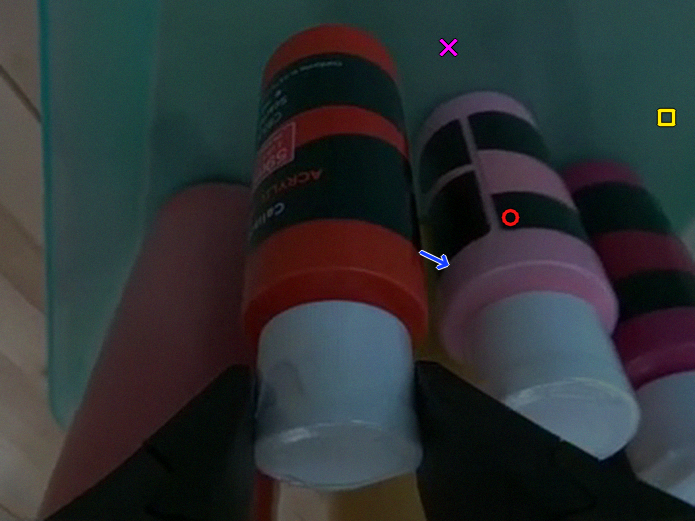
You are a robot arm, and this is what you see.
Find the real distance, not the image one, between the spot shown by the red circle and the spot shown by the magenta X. Approximately 6.1 cm.
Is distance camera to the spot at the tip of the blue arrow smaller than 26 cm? Yes.
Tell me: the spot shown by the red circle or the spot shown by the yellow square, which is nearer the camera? The spot shown by the red circle.
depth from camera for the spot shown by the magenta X Approximately 17.3 cm.
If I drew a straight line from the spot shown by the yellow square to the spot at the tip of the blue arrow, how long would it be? Approximately 9.3 cm.
